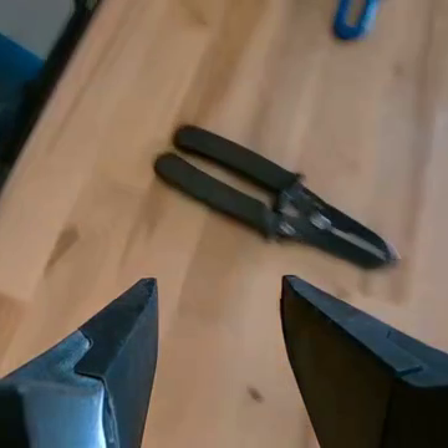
In the plane normal to the approach direction, the tool must move to align with the blue handle near <349, 31> by 12 cm to the right and 9 cm up.
The blue handle near <349, 31> lies ahead of the gripper tips, along the gripper axis, by 25 cm.
